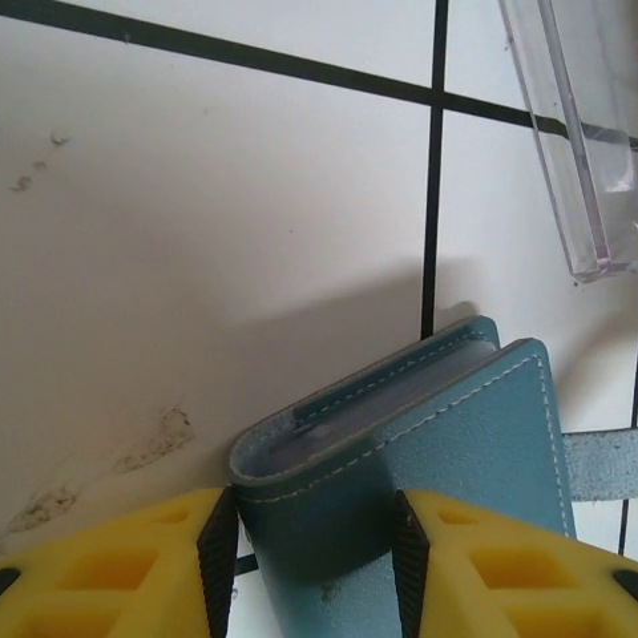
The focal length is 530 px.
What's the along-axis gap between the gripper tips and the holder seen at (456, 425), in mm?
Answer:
about 11mm
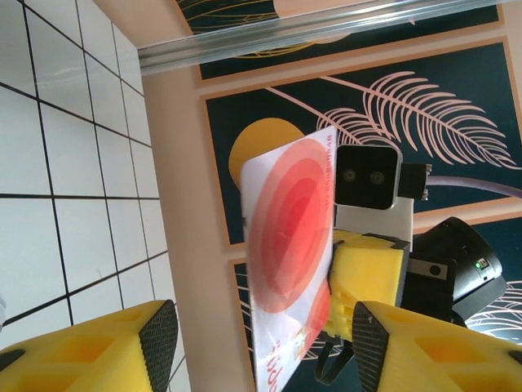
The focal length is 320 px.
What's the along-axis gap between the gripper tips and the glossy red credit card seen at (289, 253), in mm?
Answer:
about 13mm
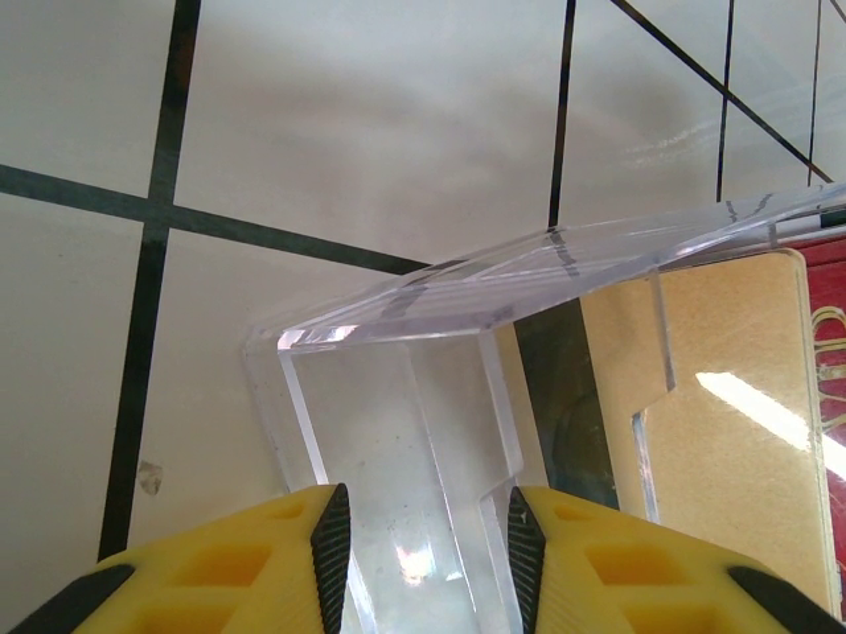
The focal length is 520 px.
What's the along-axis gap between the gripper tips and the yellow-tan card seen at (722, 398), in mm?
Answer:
about 12mm
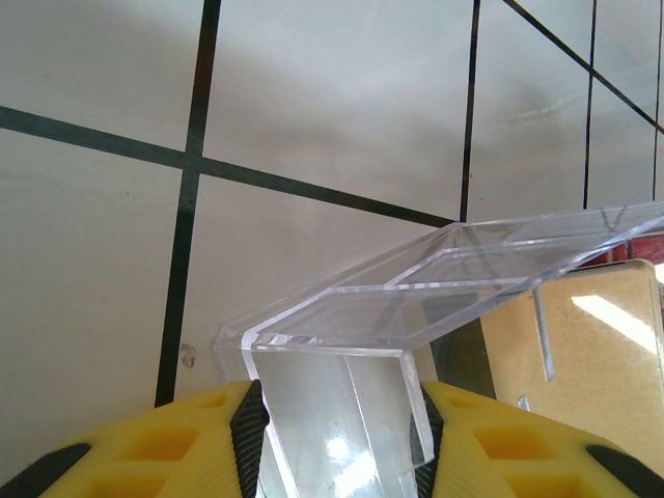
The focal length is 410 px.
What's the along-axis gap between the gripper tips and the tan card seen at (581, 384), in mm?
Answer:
about 6mm
